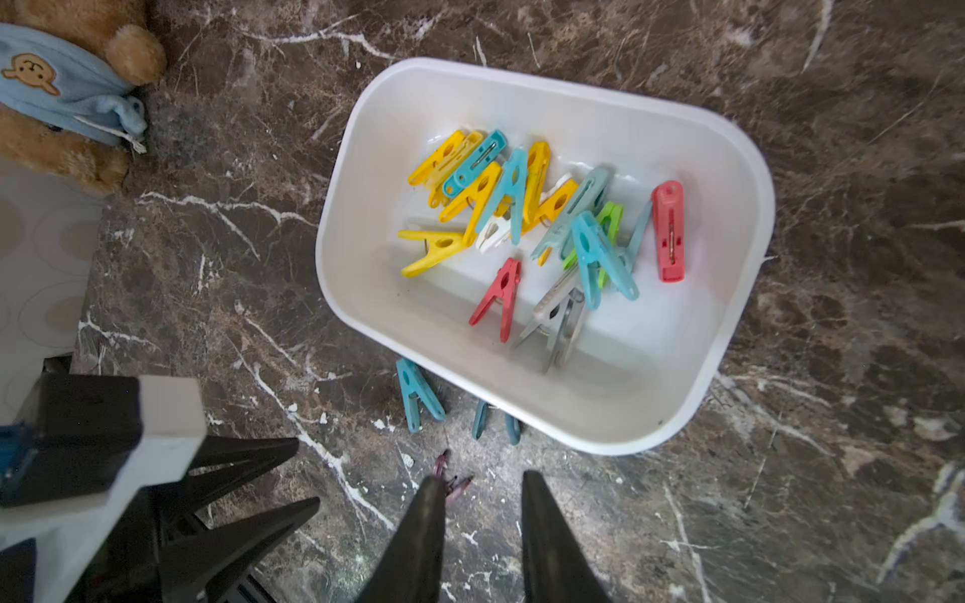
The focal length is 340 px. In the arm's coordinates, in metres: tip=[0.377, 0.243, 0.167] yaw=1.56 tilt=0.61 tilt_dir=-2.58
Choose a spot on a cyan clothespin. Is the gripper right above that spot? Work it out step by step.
Cyan clothespin: at (413, 384)
Where the gripper would land: (547, 400)
Error right in the picture ≈ -0.112 m
Error up in the picture ≈ -0.006 m, after correcting for the viewing angle (in raw pixels, the point is above the landing spot)
Picture right, in the arm's axes = (cos(yaw), sin(yaw)) = (cos(1.56), sin(1.56)) = (0.011, 1.000)
Picture up, in the arm's axes = (-sin(yaw), cos(yaw)) = (-1.000, 0.011)
Move = error right * picture right + error up * picture up = -0.112 * (0.011, 1.000) + (-0.006) * (-1.000, 0.011) = (0.005, -0.112) m
Goal = tip + move = (0.377, 0.243) + (0.005, -0.112) = (0.382, 0.131) m
Distance to move = sqrt(0.005^2 + (-0.112)^2) = 0.112 m
Lined up (within 0.02 m)? 0.112 >= 0.02, so no
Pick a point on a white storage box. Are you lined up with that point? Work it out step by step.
White storage box: at (624, 396)
Where the gripper would land: (547, 400)
Error right in the picture ≈ 0.042 m
Error up in the picture ≈ -0.002 m
Picture right, in the arm's axes = (cos(yaw), sin(yaw)) = (cos(1.56), sin(1.56)) = (0.011, 1.000)
Picture up, in the arm's axes = (-sin(yaw), cos(yaw)) = (-1.000, 0.011)
Move = error right * picture right + error up * picture up = 0.042 * (0.011, 1.000) + (-0.002) * (-1.000, 0.011) = (0.002, 0.042) m
Goal = tip + move = (0.377, 0.243) + (0.002, 0.042) = (0.379, 0.285) m
Distance to move = sqrt(0.002^2 + 0.042^2) = 0.042 m
Lined up (within 0.02 m)? 0.042 >= 0.02, so no
